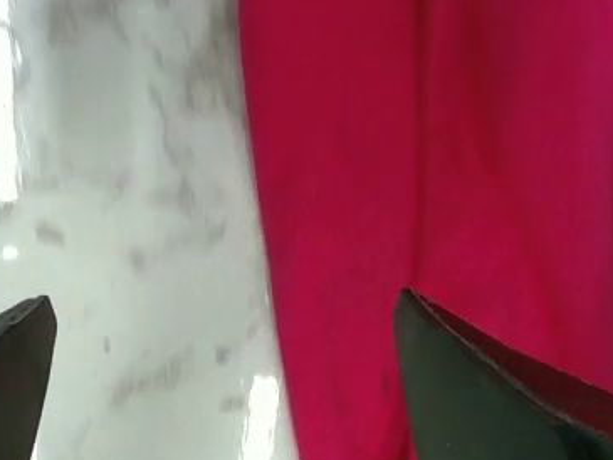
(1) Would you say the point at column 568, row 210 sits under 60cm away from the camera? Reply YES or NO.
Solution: YES
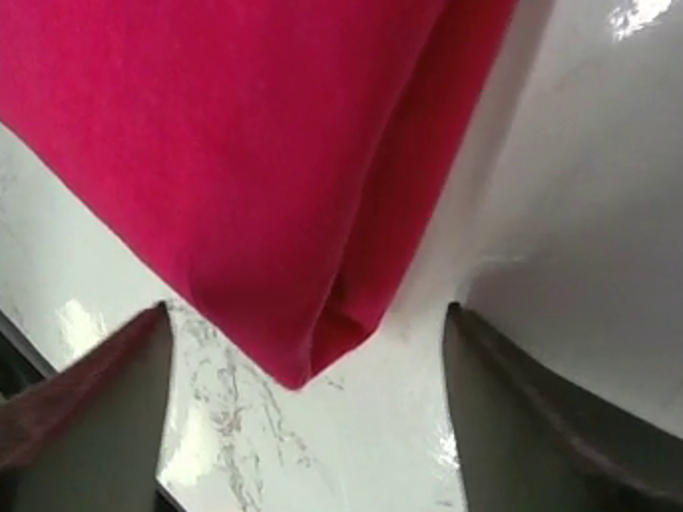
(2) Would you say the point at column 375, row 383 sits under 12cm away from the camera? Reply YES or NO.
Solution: NO
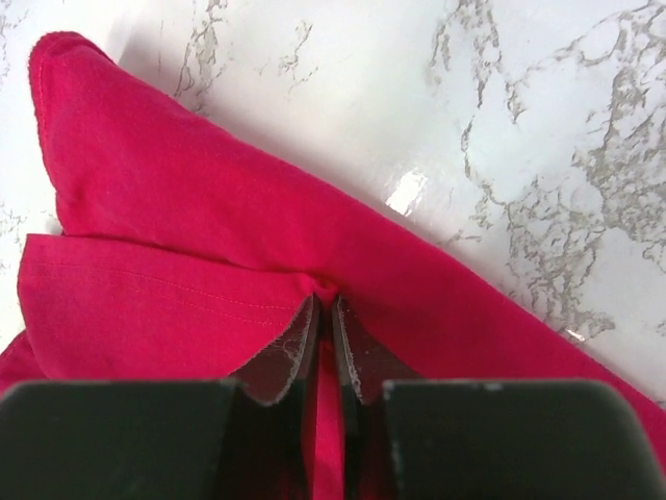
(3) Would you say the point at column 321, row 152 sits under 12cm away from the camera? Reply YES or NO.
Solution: NO
